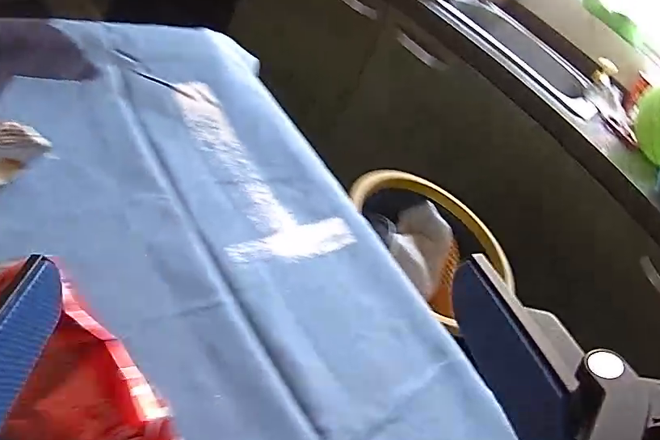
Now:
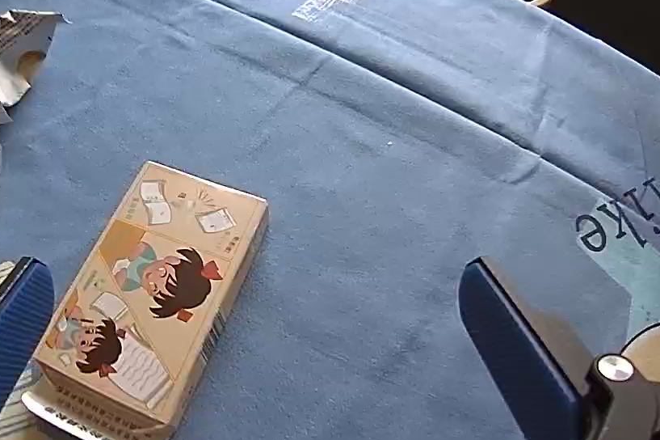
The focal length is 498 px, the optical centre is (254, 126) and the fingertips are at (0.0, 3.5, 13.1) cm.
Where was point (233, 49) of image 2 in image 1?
[157, 252]
